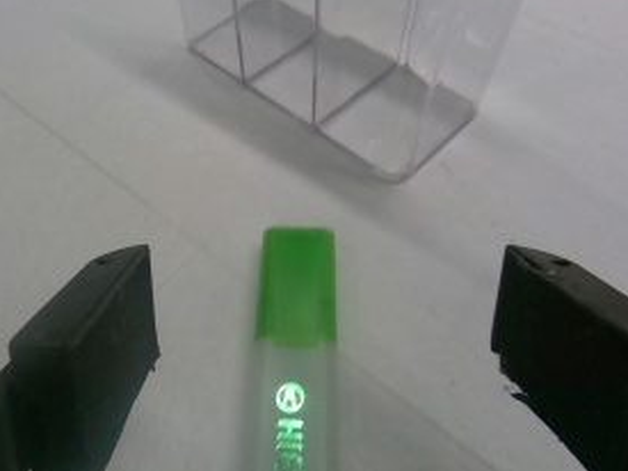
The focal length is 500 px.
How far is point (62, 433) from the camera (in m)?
0.067
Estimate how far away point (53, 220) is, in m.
0.188
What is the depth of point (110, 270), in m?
0.086
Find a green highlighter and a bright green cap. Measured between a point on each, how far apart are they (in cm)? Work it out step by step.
Green highlighter: at (295, 442), depth: about 12.8 cm
Bright green cap: at (295, 309), depth: about 14.7 cm
Gap in the image plane: about 3.2 cm
Depth gap = 14.7 - 12.8 = 1.9 cm
Straight-line distance = sqrt(gap in the image plane^2 + depth gap^2) = sqrt(3.2^2 + 1.9^2) = 3.7 cm
